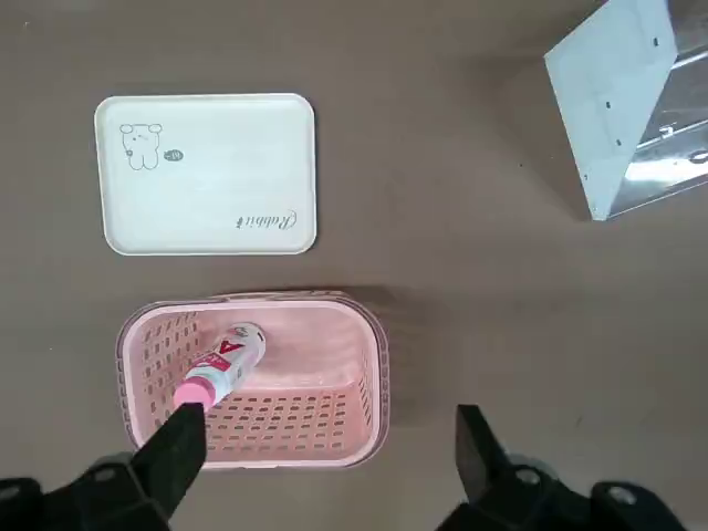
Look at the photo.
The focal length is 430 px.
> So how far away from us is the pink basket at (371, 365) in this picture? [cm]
47.8
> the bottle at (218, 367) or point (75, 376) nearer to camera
bottle at (218, 367)
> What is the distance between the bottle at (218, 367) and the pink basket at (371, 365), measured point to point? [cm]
17.2
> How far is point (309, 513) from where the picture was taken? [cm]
67.8
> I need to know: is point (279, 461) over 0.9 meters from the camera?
Nope
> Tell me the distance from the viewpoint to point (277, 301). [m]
0.461
